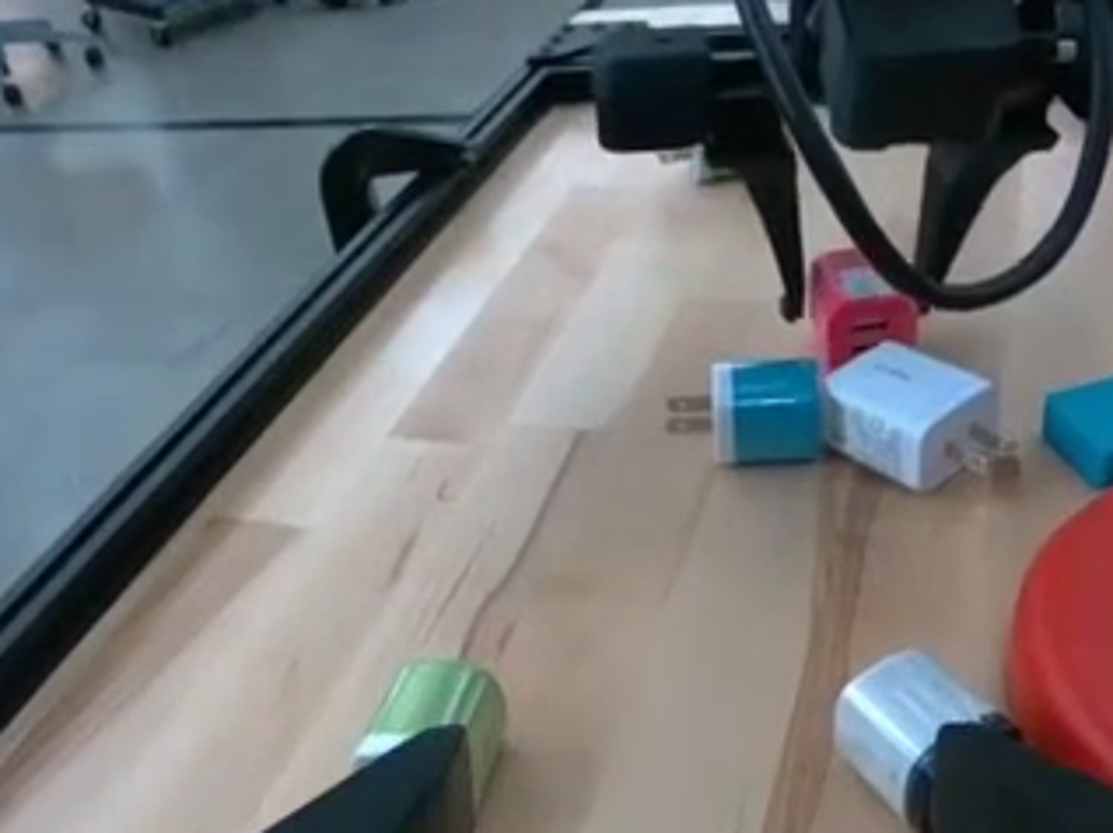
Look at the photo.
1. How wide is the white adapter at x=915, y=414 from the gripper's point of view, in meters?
0.040 meters
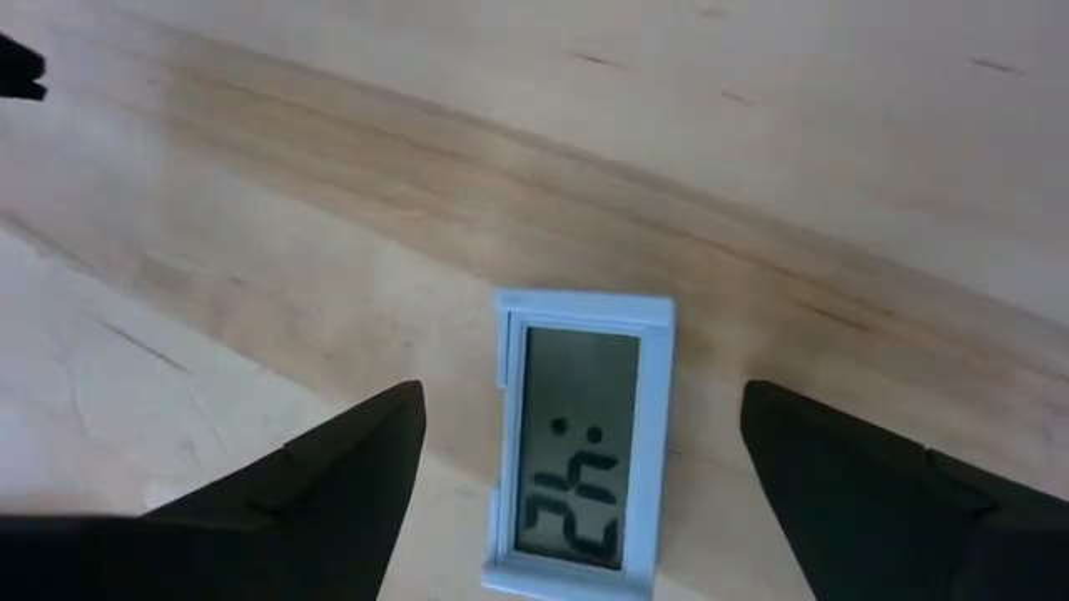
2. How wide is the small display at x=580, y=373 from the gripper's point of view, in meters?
0.021 meters
